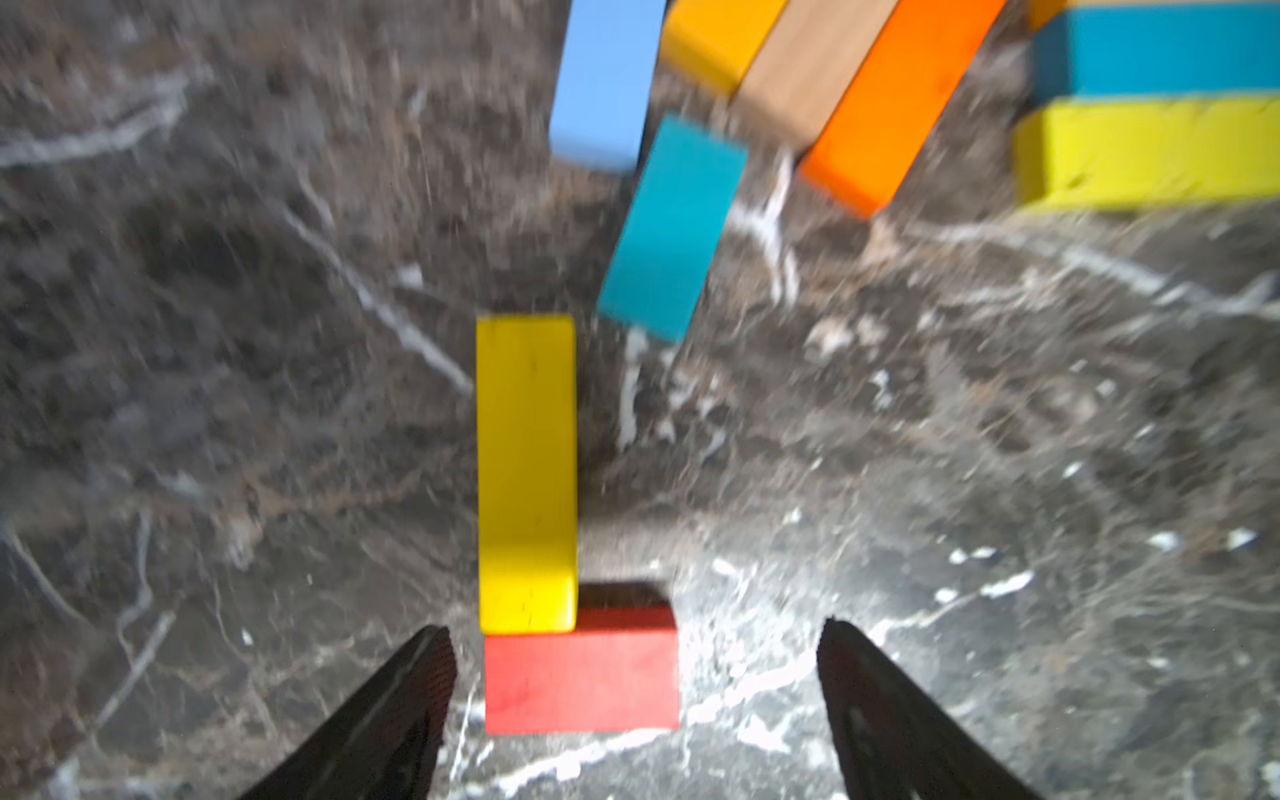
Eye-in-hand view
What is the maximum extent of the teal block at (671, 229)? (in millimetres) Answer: 62 millimetres.
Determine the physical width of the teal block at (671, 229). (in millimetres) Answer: 29 millimetres.
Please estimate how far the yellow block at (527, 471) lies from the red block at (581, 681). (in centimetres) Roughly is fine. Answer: 6 centimetres.
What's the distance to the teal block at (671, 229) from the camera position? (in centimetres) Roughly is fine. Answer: 14 centimetres.
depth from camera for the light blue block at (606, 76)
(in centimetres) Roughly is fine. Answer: 14 centimetres.
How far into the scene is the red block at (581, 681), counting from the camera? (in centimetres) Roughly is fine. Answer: 14 centimetres.
